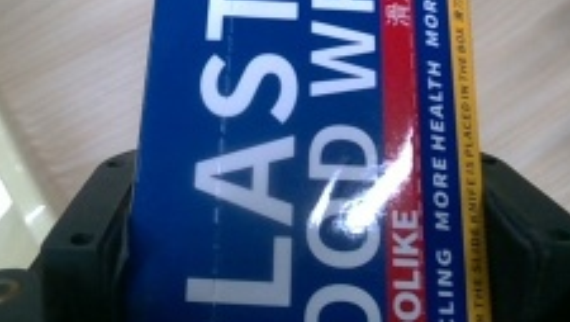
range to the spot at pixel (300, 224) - 3.3 in
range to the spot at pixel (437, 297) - 3.3 in
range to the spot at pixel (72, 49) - 12.9 in
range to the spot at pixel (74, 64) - 12.9 in
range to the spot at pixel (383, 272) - 3.3 in
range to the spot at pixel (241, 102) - 3.5 in
